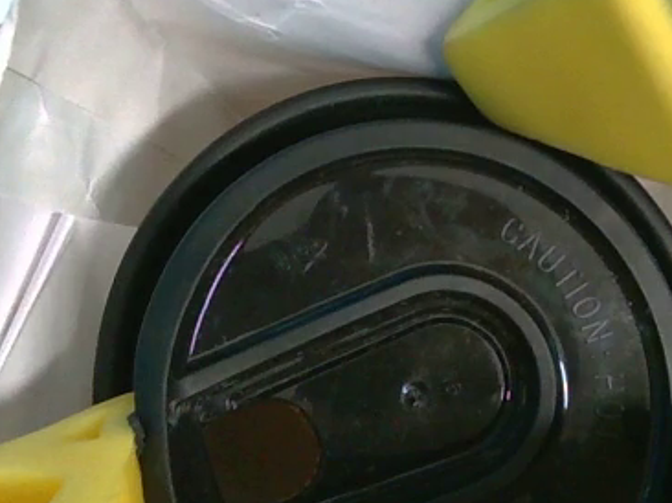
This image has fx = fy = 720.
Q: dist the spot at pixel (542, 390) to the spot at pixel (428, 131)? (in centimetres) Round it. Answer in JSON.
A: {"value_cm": 4}
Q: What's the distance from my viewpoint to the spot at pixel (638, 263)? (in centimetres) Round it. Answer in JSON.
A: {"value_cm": 9}
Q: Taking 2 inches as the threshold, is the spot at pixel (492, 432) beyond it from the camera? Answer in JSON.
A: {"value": true}
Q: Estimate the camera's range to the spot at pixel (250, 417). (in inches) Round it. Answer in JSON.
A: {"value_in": 4}
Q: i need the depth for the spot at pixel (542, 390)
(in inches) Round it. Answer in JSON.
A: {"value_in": 4}
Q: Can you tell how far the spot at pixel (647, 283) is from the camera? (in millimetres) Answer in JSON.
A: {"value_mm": 90}
